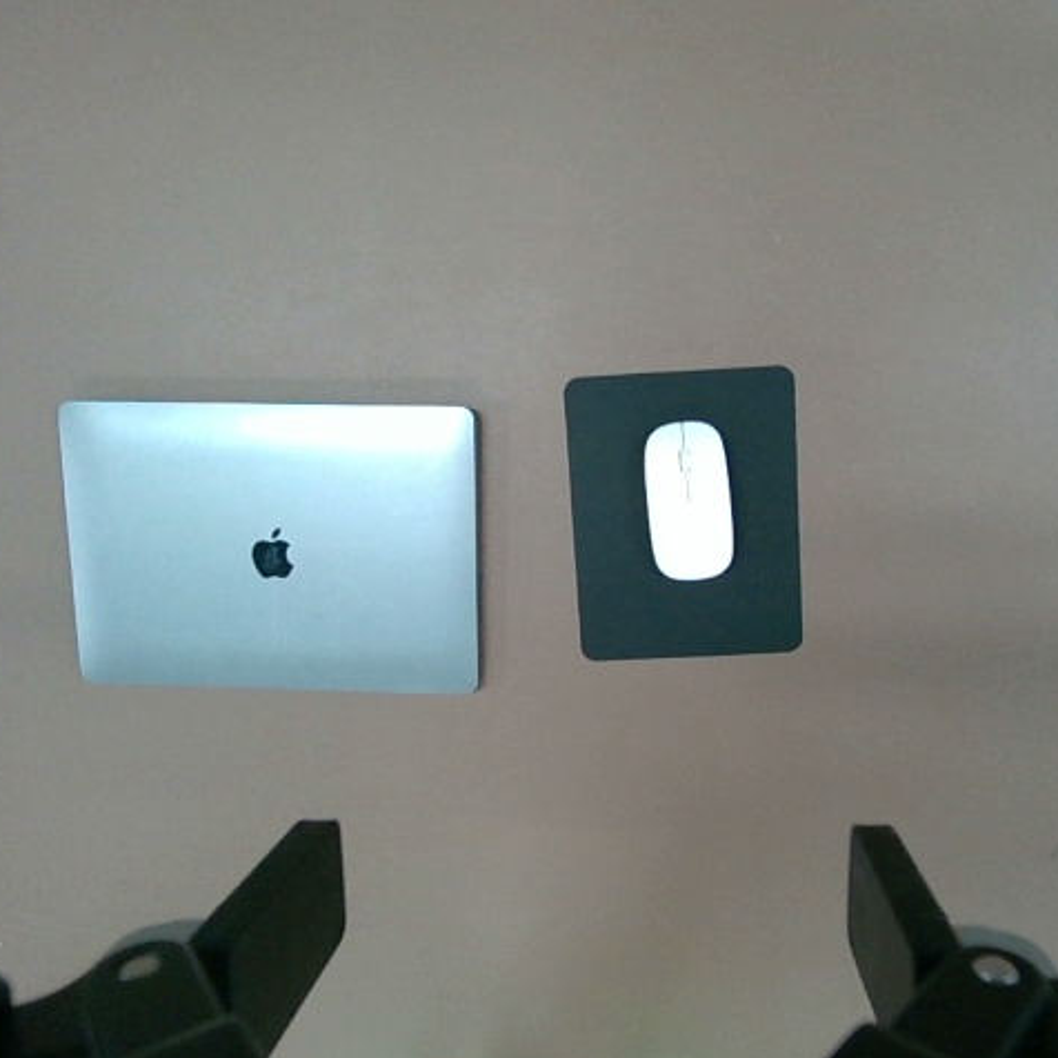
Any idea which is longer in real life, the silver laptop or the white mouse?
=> the silver laptop
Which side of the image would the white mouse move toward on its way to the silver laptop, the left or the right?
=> left
